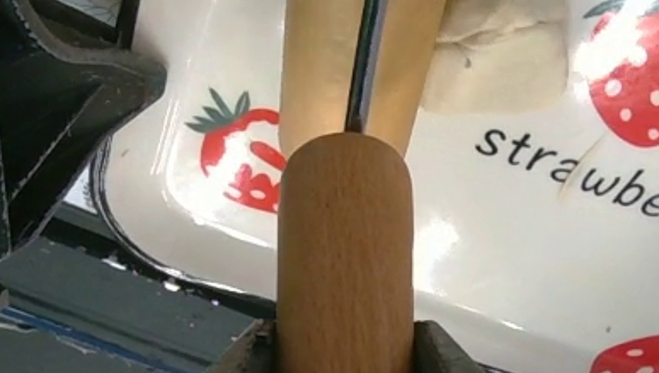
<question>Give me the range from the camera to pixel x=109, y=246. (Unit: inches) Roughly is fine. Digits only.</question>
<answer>12</answer>
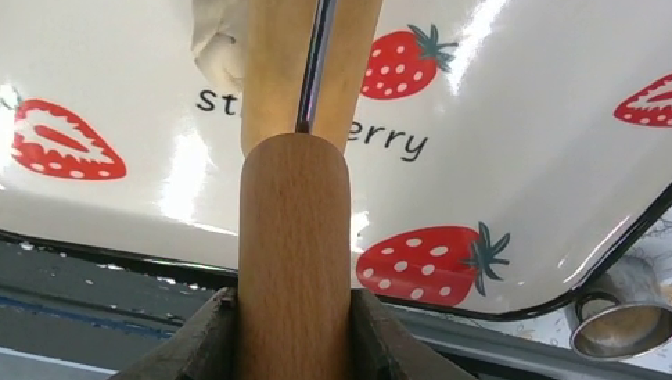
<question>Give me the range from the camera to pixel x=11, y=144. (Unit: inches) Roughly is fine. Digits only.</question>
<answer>11</answer>
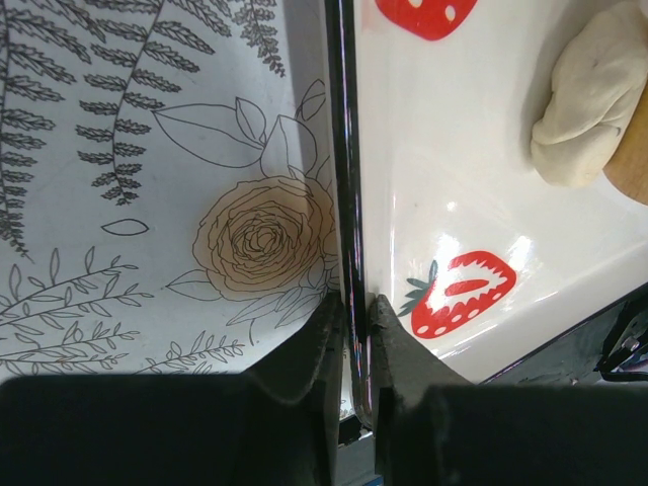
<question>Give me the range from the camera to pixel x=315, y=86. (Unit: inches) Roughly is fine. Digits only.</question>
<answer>4</answer>
